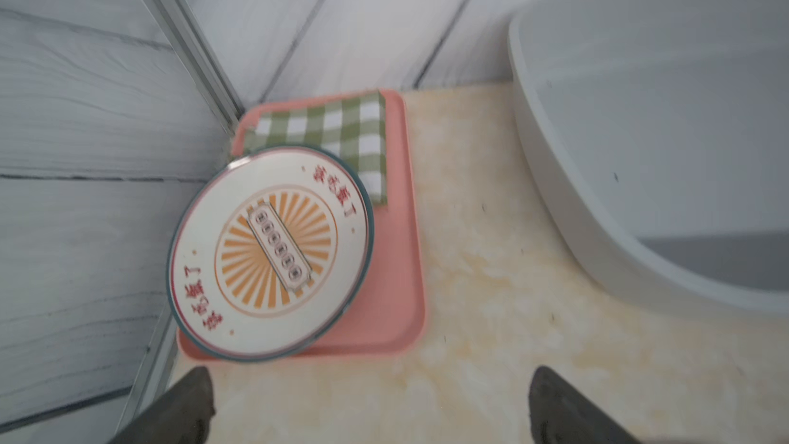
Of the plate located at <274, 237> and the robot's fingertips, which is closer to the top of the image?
The plate located at <274, 237>.
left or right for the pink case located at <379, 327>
Right.
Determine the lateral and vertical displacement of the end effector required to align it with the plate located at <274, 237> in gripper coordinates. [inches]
3in to the left, then 4in down.
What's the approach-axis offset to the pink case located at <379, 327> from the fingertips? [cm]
Approximately 13cm.
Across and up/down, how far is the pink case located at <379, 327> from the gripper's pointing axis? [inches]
1in to the right, then 5in down.
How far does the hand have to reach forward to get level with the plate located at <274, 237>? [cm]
Approximately 20cm.
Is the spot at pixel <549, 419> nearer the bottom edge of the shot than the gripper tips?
Yes.
